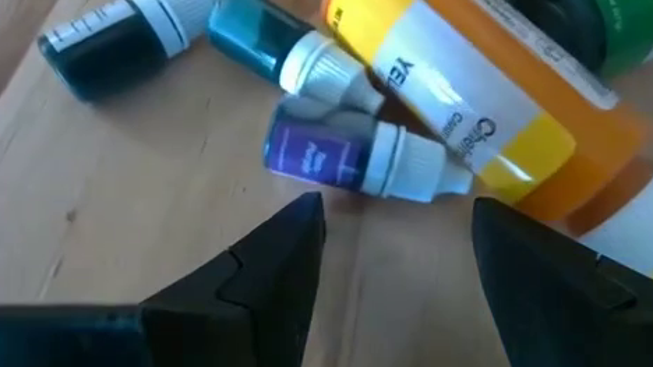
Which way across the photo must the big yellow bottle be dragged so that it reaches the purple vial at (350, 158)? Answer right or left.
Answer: left
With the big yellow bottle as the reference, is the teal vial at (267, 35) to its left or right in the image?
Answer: left
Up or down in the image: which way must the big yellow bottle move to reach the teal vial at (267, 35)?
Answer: up
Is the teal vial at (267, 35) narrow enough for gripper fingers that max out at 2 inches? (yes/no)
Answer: yes
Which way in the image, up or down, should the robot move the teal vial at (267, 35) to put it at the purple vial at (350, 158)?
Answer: down
